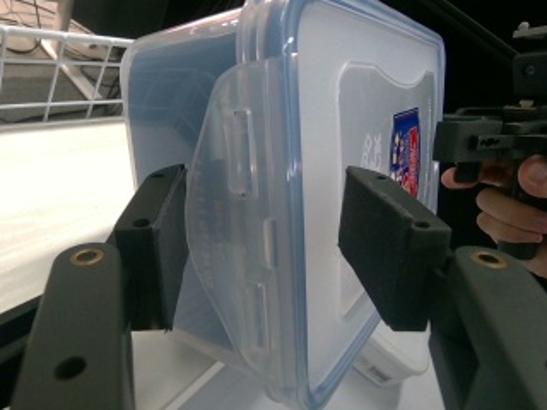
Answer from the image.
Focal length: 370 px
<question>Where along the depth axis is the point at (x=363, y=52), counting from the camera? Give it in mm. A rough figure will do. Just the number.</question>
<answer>169</answer>
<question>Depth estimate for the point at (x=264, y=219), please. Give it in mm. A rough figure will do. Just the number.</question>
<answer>116</answer>
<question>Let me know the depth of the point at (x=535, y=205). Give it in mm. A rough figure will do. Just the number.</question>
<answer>274</answer>
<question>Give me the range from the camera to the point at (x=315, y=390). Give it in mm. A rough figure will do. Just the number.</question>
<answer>148</answer>
